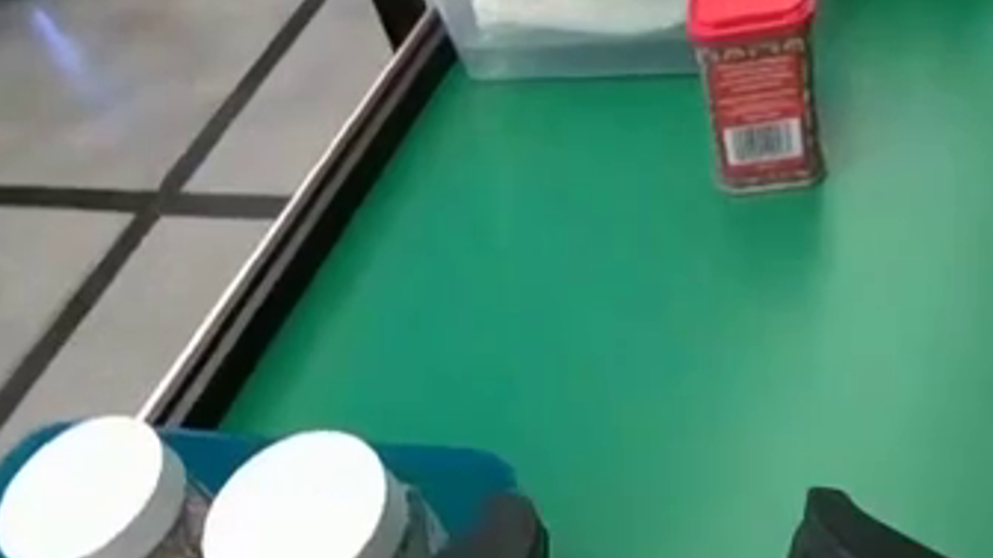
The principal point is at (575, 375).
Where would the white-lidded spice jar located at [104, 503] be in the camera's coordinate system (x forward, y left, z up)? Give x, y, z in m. (0.241, 0.119, -0.032)
